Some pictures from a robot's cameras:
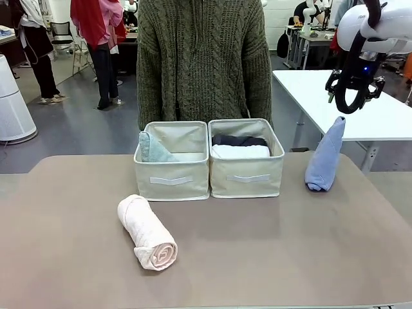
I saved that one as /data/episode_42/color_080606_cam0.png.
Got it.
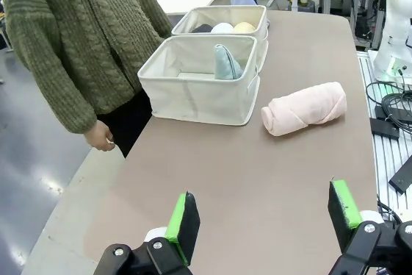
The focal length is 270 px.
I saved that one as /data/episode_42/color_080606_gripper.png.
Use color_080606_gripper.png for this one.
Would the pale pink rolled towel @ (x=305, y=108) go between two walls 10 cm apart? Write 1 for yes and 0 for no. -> 1
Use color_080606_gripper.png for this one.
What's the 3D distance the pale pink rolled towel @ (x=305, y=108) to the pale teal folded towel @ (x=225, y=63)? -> around 21.1 cm
